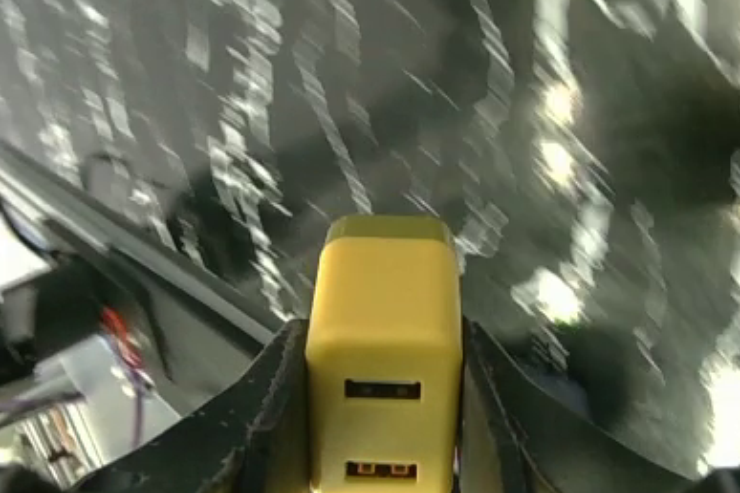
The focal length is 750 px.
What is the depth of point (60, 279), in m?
0.533
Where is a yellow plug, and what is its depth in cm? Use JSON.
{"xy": [383, 346], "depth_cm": 11.6}
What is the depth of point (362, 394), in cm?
11.9
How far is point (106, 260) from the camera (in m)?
0.527
